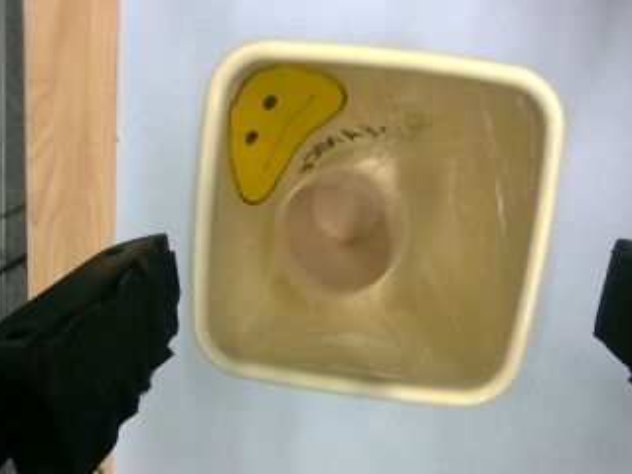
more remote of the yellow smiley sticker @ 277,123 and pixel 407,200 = pixel 407,200
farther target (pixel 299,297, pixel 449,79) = pixel 299,297
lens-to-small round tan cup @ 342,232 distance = 32.2 centimetres
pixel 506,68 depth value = 17.4 centimetres
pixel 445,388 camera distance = 19.5 centimetres
